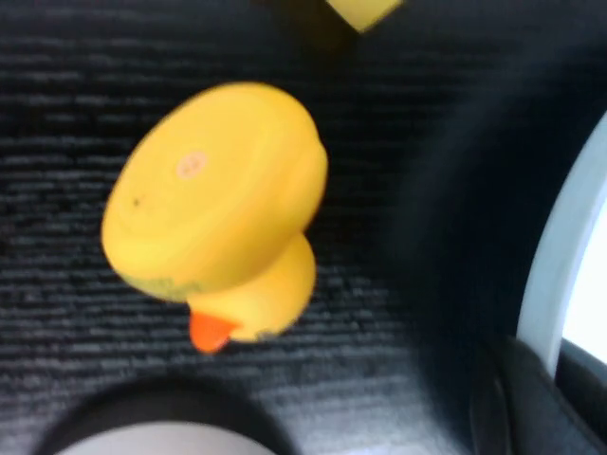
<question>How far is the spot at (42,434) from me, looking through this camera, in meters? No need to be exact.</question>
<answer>About 0.15 meters.</answer>
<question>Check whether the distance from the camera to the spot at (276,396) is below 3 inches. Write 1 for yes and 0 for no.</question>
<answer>0</answer>
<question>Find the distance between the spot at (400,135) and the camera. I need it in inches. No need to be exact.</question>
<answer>The spot at (400,135) sits about 6 inches away.</answer>
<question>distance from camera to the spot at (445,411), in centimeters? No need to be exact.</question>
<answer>It's about 17 centimeters away.</answer>
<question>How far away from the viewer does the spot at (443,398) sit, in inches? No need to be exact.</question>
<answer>Its depth is about 7 inches.</answer>
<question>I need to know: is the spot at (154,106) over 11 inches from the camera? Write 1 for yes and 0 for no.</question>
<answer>0</answer>
